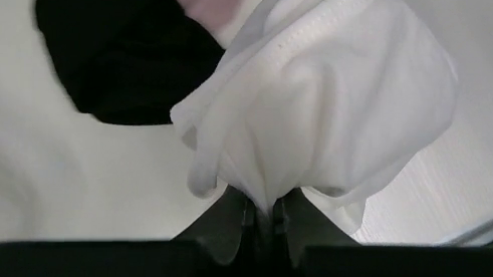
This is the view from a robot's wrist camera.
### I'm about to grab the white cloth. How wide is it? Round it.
The estimated width of the white cloth is 7 cm.

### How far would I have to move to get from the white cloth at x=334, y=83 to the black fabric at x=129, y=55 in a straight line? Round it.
The 3D distance between the white cloth at x=334, y=83 and the black fabric at x=129, y=55 comes to 29 cm.

